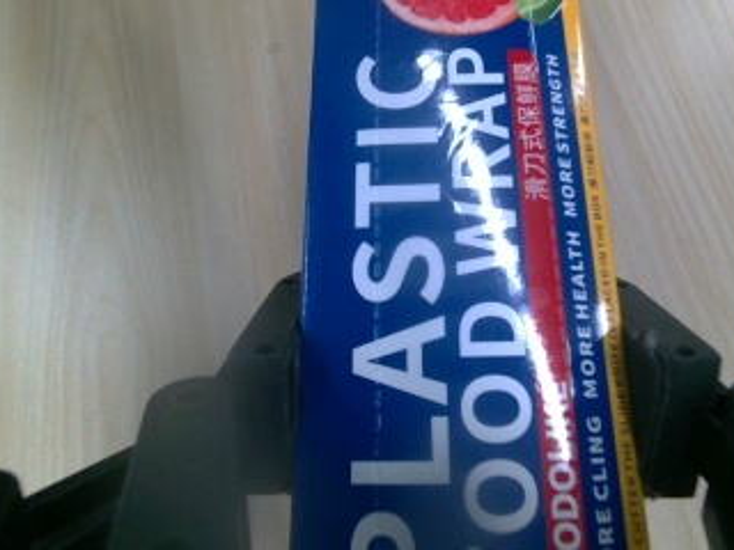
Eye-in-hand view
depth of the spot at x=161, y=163 20.7 cm
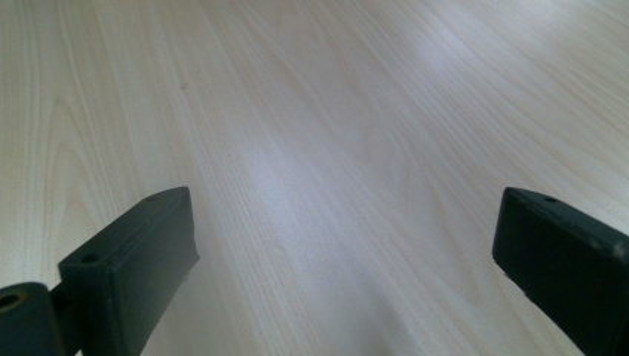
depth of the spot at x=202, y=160 19.4 cm
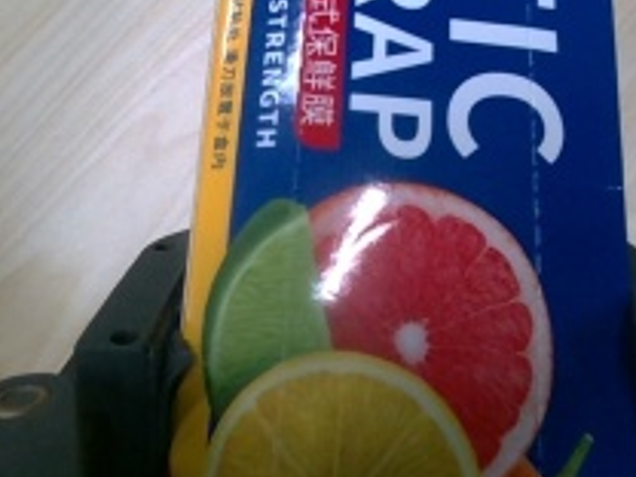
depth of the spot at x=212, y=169 8.4 cm
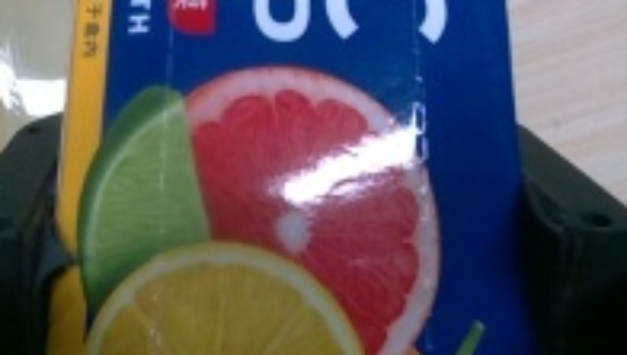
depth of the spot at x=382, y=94 8.6 cm
